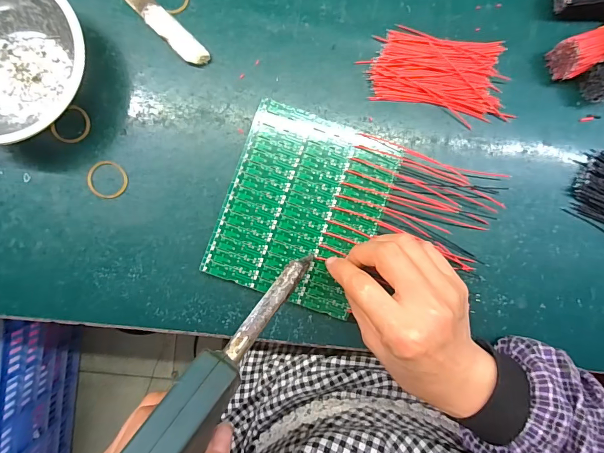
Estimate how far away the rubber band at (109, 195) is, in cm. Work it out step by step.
Endpoints: (86, 180), (129, 180)
True size ≈ 3.5 cm
Apparent size = 129 - 86 = 43 px
Focal length ≈ 360 px
Distance = focal length * true size / apparent size = 360 * 3.5 / 43 = 29.3 cm
